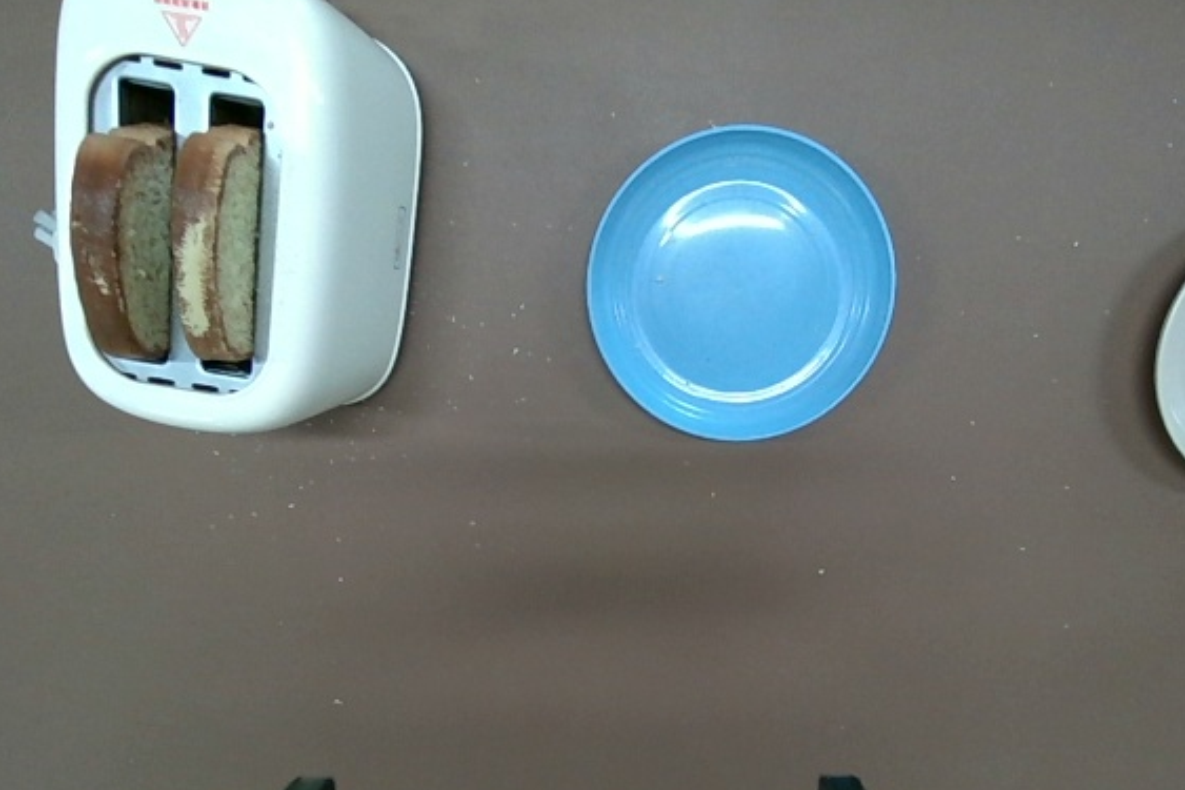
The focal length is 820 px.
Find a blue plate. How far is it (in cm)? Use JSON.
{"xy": [739, 266], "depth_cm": 53.7}
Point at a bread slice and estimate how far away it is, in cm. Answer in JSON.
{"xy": [215, 203], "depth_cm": 34.1}
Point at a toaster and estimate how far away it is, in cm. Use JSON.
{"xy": [184, 49], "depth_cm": 36.5}
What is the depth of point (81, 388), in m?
0.57
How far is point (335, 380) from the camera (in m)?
0.45
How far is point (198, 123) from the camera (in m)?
0.38
